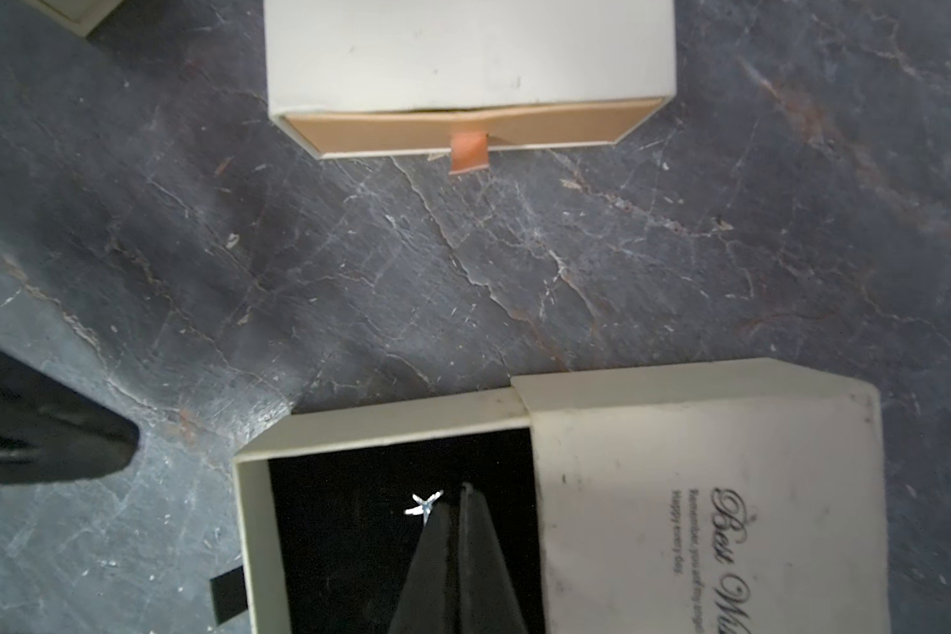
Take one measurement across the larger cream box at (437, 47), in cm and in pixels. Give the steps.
Actual span ≈ 9.2 cm
Edge pixels: (265, 47), (675, 47)
Span in pixels = 675 − 265 = 410 px
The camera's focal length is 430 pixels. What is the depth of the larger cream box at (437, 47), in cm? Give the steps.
Distance = focal length × actual span ÷ span in pixels = 430 × 9.2 ÷ 410 = 9.6 cm
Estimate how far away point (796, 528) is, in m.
0.098
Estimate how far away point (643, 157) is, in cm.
13.2
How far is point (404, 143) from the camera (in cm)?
12.1
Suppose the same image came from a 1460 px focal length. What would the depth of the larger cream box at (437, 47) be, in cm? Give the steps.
Distance = focal length × actual span ÷ span in pixels = 1460 × 9.2 ÷ 410 = 32.8 cm
